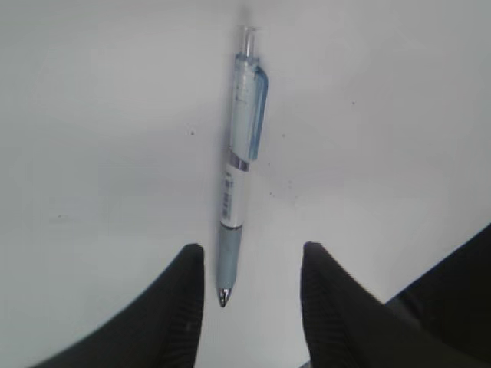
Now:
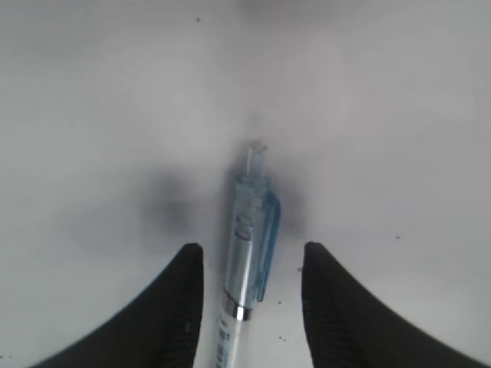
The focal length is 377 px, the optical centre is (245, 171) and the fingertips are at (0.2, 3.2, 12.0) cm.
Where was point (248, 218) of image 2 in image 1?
[245, 86]
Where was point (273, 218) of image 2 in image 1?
[263, 89]
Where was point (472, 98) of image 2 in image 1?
out of view
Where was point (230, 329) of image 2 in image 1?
[233, 177]
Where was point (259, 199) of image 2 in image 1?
[252, 70]
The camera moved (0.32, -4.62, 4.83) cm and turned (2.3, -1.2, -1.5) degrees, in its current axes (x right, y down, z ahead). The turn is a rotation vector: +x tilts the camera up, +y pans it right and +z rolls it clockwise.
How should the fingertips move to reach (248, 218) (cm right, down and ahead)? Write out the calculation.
In image 1: (245, 86)
Lens distortion: small
Without the rotation = (245, 86) rotated by (-2.3, 1.2, 1.5) degrees = (255, 102)
Shift in y = 102 - 218 = -116 px
Pixels from centre = 102 - 171 = -69 px
Depth = (focal length × move down - pixels from centre × move ahead) / shift = (377 × (-4.62) - (-69) × 4.83) / (-116) = (-1741.74 - (-333.27)) / (-116) = -1408.47 / (-116) = 12.1 cm
Right of the camera = (x - centre x) × depth / focal length = (248 - 245) × 12.1 / 377 = 0.1 cm
Down from the camera = (y - centre y) × depth / focal length = (218 - 171) × 12.1 / 377 = 1.5 cm
Offset = (right, down, depth) - fingertips = (0.1, 1.5, 12.1) - (0.2, 3.2, 12.0) = (-0.1, -1.7, 0.1) cm
Between the fingers? maybe
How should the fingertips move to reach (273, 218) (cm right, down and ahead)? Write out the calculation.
In image 1: (263, 89)
Lens distortion: small
Without the rotation = (263, 89) rotated by (-2.3, 1.2, 1.5) degrees = (273, 105)
Shift in y = 105 - 218 = -113 px
Pixels from centre = 105 - 171 = -66 px
Depth = (focal length × move down - pixels from centre × move ahead) / shift = (377 × (-4.62) - (-66) × 4.83) / (-113) = (-1741.74 - (-318.78)) / (-113) = -1422.96 / (-113) = 12.6 cm
Right of the camera = (x - centre x) × depth / focal length = (273 - 245) × 12.6 / 377 = 0.9 cm
Down from the camera = (y - centre y) × depth / focal length = (218 - 171) × 12.6 / 377 = 1.6 cm
Offset = (right, down, depth) - fingertips = (0.9, 1.6, 12.6) - (0.2, 3.2, 12.0) = (0.7, -1.6, 0.6) cm
Between the fingers? maybe
